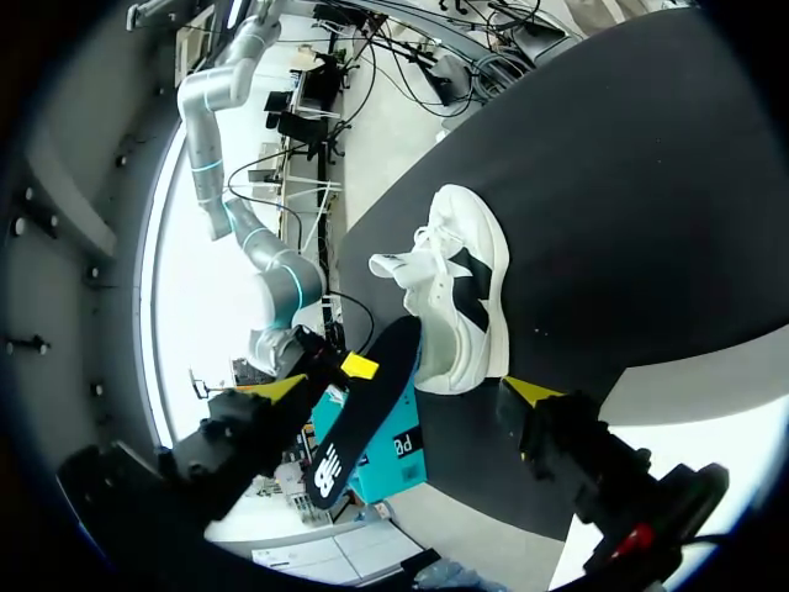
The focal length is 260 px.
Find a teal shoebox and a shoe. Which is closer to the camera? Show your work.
Teal shoebox: at (390, 468), depth ≈ 44.5 cm
Shoe: at (450, 276), depth ≈ 29.1 cm
Compare the depths: 29.1 < 44.5
Closer: shoe
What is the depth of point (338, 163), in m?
3.177
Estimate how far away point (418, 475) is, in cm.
47.4
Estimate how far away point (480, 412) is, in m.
0.367
